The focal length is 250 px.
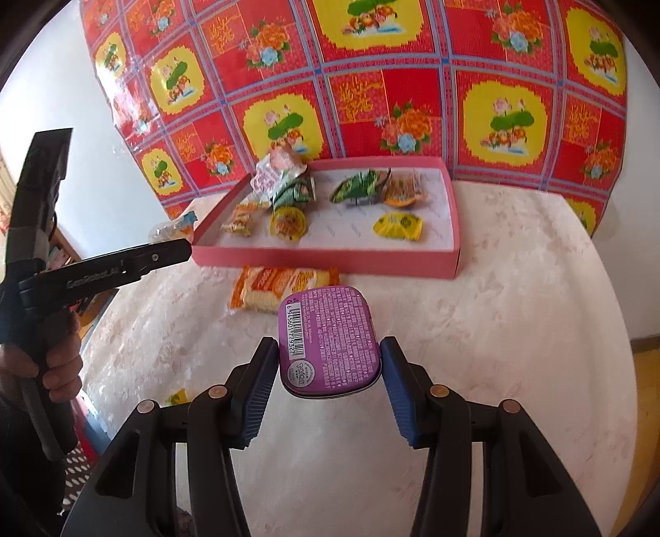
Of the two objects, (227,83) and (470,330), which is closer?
(470,330)

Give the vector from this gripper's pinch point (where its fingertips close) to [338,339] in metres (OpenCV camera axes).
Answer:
(0.002, -0.007, -0.014)

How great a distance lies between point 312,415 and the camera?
0.14 meters

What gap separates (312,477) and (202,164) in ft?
1.51

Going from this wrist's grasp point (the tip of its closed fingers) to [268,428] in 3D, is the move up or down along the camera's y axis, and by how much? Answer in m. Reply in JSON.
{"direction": "down", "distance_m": 0.063}

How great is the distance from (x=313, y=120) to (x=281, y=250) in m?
0.20

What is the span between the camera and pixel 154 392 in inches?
6.73

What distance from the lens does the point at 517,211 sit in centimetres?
21.9

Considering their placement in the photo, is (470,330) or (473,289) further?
(473,289)

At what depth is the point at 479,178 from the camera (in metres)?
0.28

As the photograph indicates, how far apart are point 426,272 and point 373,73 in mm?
231

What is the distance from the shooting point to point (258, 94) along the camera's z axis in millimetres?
264

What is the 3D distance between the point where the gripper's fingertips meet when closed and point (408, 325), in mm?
68

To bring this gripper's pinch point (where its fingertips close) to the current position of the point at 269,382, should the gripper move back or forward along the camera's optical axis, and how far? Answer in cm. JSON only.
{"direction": "back", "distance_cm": 3.0}

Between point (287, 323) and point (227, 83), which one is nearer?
point (287, 323)

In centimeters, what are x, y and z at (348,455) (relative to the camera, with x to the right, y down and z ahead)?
(1.0, 10.5, 12.2)

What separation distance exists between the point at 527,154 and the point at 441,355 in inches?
11.07

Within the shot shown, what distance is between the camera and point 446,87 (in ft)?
0.67

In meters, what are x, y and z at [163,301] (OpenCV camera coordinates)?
(-0.195, 0.029, 0.249)

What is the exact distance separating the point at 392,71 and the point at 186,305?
1.126 feet

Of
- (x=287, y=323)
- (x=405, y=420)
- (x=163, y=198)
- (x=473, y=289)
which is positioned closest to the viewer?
(x=405, y=420)

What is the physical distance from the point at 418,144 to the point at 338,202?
12.8cm

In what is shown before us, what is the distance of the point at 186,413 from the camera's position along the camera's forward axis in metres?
0.07

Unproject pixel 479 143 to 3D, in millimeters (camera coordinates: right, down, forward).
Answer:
(183, -164, 241)

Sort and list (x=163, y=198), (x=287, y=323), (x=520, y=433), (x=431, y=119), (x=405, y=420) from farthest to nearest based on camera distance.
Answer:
1. (x=163, y=198)
2. (x=431, y=119)
3. (x=287, y=323)
4. (x=405, y=420)
5. (x=520, y=433)

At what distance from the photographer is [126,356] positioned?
20.5 cm

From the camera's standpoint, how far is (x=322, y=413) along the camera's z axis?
143mm
